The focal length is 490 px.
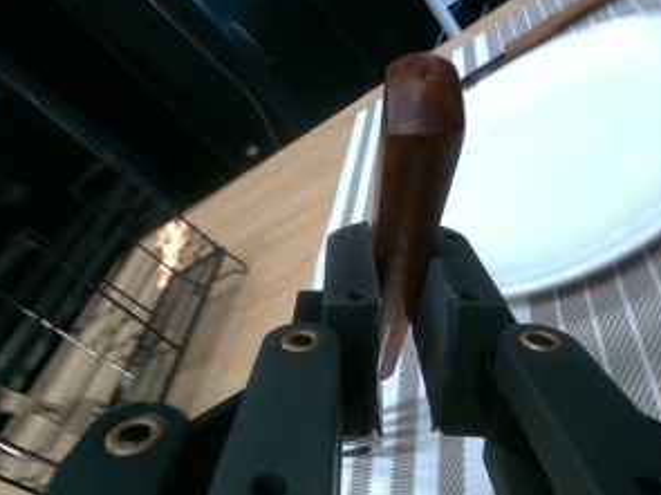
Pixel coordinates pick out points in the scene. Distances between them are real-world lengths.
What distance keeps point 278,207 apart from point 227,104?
1.284 metres

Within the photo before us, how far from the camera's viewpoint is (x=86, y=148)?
148.8 centimetres

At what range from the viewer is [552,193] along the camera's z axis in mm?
244

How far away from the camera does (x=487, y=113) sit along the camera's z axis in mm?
334

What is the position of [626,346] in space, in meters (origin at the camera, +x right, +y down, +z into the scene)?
(0.106, 0.035, 0.172)

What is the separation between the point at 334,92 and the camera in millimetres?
2087

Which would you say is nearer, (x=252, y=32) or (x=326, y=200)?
(x=326, y=200)

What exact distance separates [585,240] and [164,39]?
5.235 ft

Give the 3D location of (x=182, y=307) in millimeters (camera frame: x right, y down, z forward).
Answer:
(-145, 60, 485)

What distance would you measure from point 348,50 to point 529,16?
6.357ft

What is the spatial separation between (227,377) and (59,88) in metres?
1.482

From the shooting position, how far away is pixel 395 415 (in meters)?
0.221

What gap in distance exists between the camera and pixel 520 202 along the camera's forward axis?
0.256 meters

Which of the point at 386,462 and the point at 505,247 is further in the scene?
the point at 505,247

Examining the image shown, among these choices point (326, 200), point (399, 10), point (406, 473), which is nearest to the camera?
point (406, 473)

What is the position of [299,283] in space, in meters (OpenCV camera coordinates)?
(-0.023, 0.026, 0.363)

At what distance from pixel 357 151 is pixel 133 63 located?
1331 millimetres

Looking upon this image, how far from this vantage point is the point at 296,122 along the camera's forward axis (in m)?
1.737

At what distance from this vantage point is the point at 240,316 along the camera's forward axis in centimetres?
39.3

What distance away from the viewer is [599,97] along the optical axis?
0.268 meters

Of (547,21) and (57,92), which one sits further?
(57,92)

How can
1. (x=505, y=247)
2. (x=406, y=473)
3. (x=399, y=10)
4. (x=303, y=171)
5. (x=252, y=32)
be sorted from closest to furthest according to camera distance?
1. (x=406, y=473)
2. (x=505, y=247)
3. (x=303, y=171)
4. (x=252, y=32)
5. (x=399, y=10)

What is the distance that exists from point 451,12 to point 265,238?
1624mm
